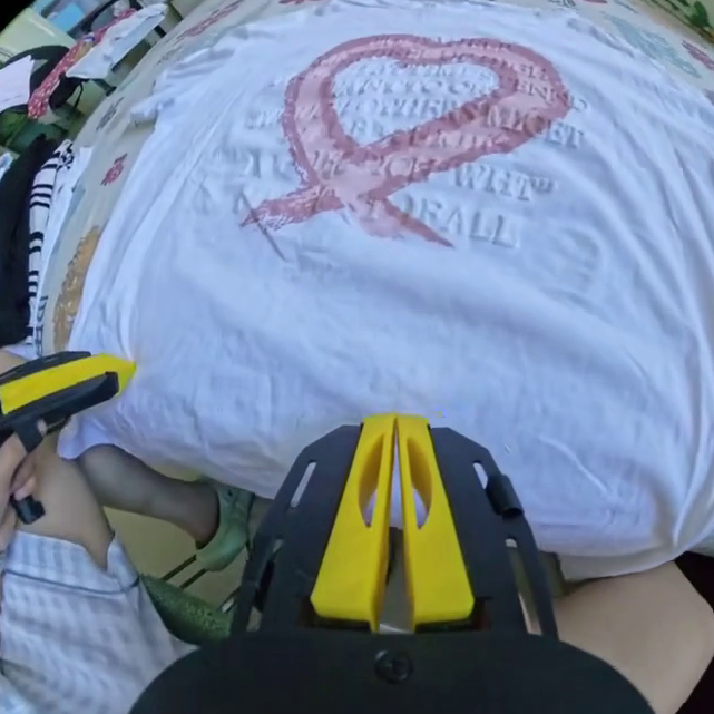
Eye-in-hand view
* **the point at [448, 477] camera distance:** 8.3 cm
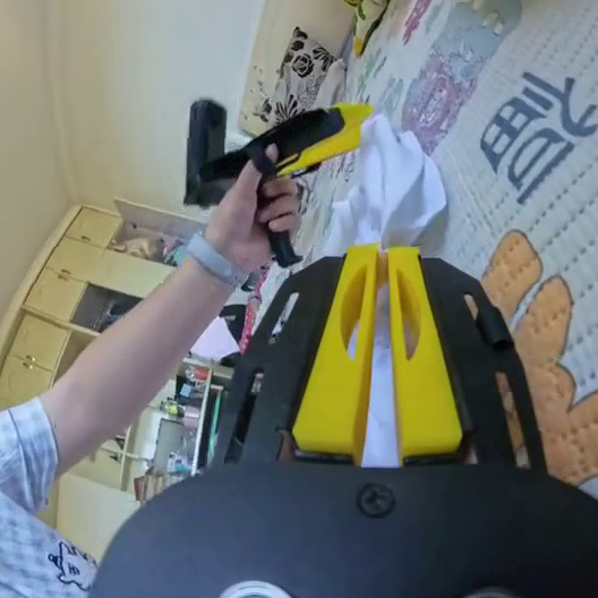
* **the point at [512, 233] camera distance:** 12.4 cm
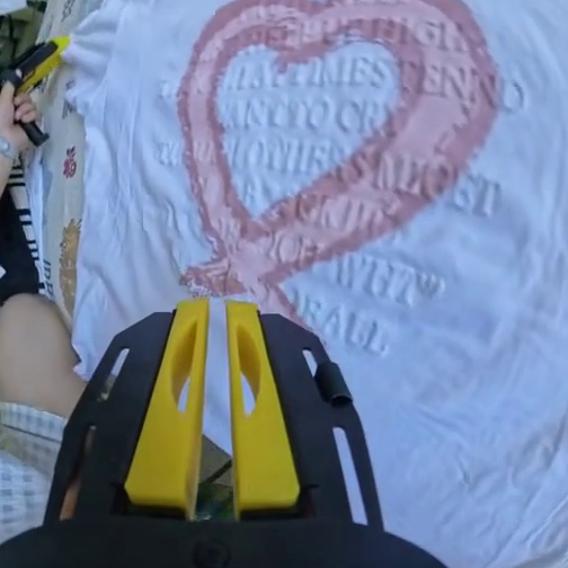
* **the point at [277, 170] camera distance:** 20.6 cm
